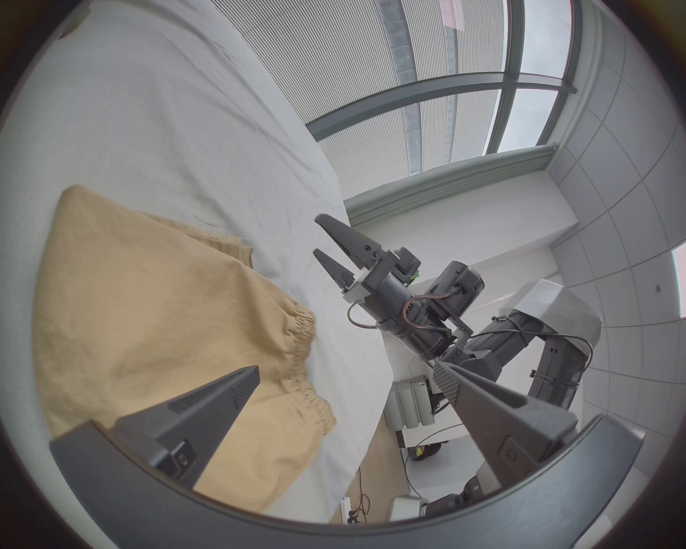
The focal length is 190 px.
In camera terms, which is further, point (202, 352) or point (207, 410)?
point (202, 352)

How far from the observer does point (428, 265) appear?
66.70 inches

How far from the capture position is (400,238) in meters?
1.812

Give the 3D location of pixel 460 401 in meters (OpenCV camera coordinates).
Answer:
(0.051, 0.054, 0.061)

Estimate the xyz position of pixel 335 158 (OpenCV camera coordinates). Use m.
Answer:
(-0.045, -0.847, 1.221)

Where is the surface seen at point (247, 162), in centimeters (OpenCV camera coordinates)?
(-16.6, -19.9, 27.4)

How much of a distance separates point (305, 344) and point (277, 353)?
37mm

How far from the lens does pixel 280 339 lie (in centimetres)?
17.6

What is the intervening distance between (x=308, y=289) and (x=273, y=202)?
0.180 metres

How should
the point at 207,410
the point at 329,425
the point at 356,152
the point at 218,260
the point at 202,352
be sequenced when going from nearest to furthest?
1. the point at 207,410
2. the point at 202,352
3. the point at 218,260
4. the point at 329,425
5. the point at 356,152

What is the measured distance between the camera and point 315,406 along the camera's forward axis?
0.561ft

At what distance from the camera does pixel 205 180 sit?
180mm

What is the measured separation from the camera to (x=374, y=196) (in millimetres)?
1538

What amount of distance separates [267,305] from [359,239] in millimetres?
111

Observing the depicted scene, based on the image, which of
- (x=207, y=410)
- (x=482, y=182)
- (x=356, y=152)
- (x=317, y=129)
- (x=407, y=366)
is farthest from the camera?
(x=407, y=366)

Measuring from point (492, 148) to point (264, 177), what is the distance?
2144mm

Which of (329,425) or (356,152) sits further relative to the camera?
(356,152)

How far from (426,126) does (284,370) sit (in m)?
1.609

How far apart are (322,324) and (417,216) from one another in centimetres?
180.2

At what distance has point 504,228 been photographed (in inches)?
58.86

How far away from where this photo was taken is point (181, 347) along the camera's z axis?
9.2 cm

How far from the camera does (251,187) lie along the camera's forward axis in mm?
271

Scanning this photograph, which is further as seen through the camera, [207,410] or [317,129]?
[317,129]
